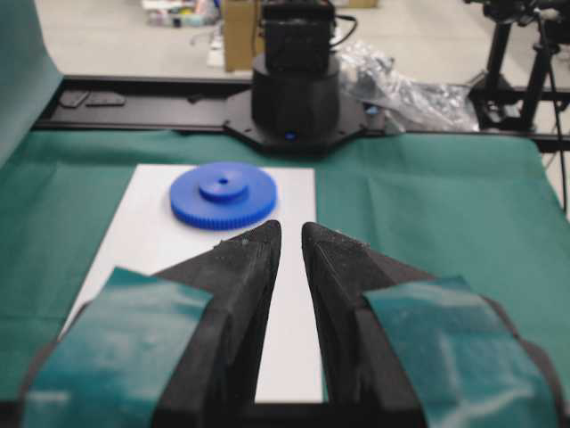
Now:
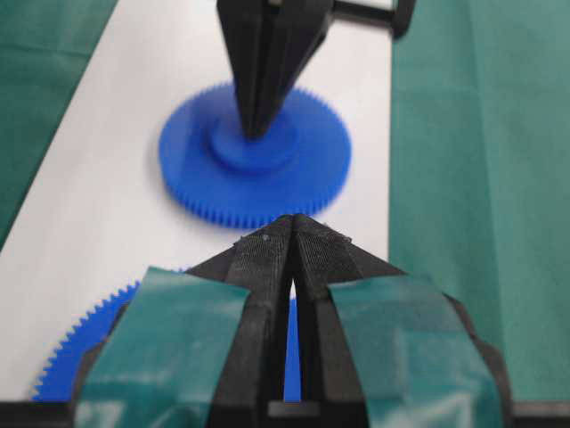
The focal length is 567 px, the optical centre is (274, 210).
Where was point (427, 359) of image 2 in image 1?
on the gripper
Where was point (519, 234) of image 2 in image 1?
out of view
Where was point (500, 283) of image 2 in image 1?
out of view
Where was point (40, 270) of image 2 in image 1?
out of view
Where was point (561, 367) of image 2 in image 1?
out of view
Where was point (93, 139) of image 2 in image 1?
out of view
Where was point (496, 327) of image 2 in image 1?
out of view
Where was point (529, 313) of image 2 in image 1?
out of view
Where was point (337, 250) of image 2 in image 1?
on the gripper
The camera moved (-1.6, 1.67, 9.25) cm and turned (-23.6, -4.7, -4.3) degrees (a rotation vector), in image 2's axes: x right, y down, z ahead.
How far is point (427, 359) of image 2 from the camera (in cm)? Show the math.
In image 1: it moves with the camera, so can't triangulate
Estimated depth ≈ 7.1 cm
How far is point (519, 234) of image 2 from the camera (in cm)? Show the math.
In image 1: out of view, so can't triangulate
Estimated depth ≈ 33.4 cm
